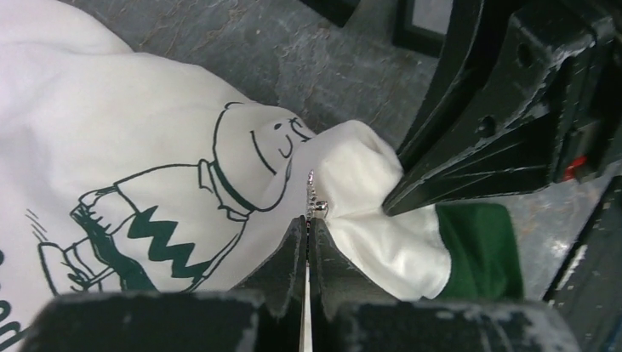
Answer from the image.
<question>Guess how far the surface at [316, 10] is from the lens. Tell me briefly.</question>
<answer>Around 284 mm.</answer>
<question>Can you tell how far the surface at [196, 186] is from the camera? Tell me briefly.</question>
<answer>About 225 mm from the camera.</answer>
<question>Tell me the distance from the viewpoint to the surface at [569, 2]. Answer in a sentence.</question>
<answer>I'd say 108 mm.</answer>
<question>I want to know how far the surface at [13, 308] is from the camera. Answer in a sentence.</question>
<answer>The depth is 206 mm.</answer>
<question>From where the camera stands, is the surface at [76, 118] or the surface at [122, 8] closer? Tell me briefly.</question>
<answer>Going with the surface at [76, 118].</answer>
<question>For this image, determine the depth of the surface at [200, 162]. Answer in a sentence.</question>
<answer>I'd say 227 mm.</answer>
